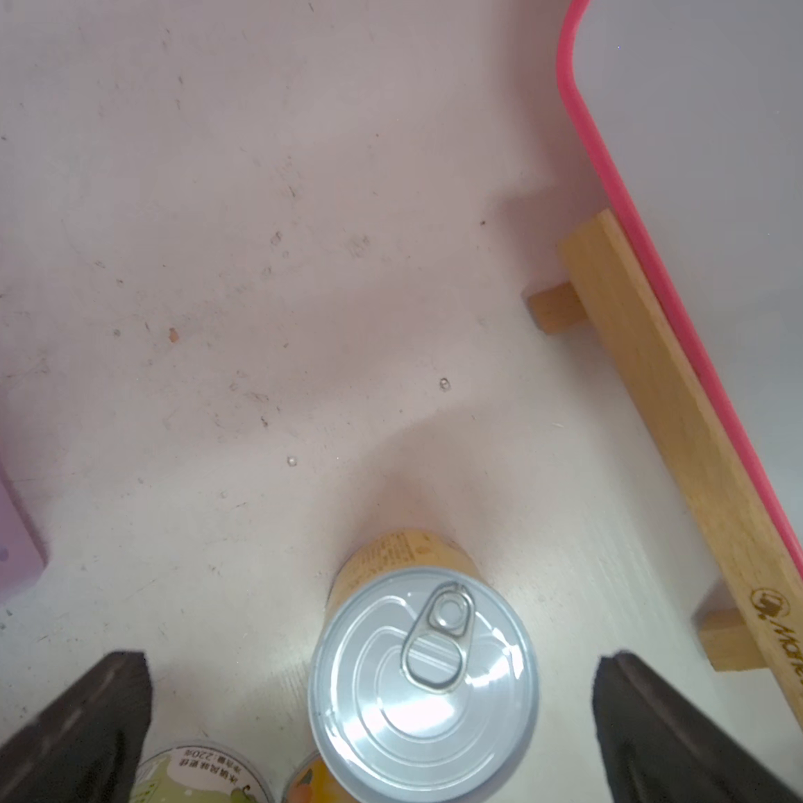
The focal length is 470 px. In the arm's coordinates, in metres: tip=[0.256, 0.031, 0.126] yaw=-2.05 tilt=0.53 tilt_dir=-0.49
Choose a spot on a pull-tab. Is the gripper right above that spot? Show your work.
Pull-tab: pixel (441, 631)
Going straight down, the gripper lands at: (384, 591)
Error right in the picture ≈ 0.019 m
Error up in the picture ≈ -0.011 m
Picture right, in the arm's axes = (cos(yaw), sin(yaw)) = (cos(-2.05), sin(-2.05)) = (-0.461, -0.887)
Picture up, in the arm's axes = (-sin(yaw), cos(yaw)) = (0.887, -0.461)
Move = error right · picture right + error up · picture up = 0.019 · (-0.461, -0.887) + (-0.011) · (0.887, -0.461) = (-0.019, -0.012) m
New position = tip + move = (0.256, 0.031) + (-0.019, -0.012) = (0.237, 0.019) m
Distance to move = √((-0.019)² + (-0.012)²) = 0.022 m
Lined up (within 0.02 m)? 0.022 ≥ 0.02, so no
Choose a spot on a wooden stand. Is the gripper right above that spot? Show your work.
Wooden stand: pixel (774, 634)
Going straight down, the gripper lands at: (384, 591)
Error right in the picture ≈ 0.134 m
Error up in the picture ≈ -0.014 m
Picture right, in the arm's axes = (cos(yaw), sin(yaw)) = (cos(-2.05), sin(-2.05)) = (-0.461, -0.887)
Picture up, in the arm's axes = (-sin(yaw), cos(yaw)) = (0.887, -0.461)
Move = error right · picture right + error up · picture up = 0.134 · (-0.461, -0.887) + (-0.014) · (0.887, -0.461) = (-0.074, -0.112) m
New position = tip + move = (0.256, 0.031) + (-0.074, -0.112) = (0.182, -0.081) m
Distance to move = √((-0.074)² + (-0.112)²) = 0.134 m
Lined up (within 0.02 m)? 0.134 ≥ 0.02, so no
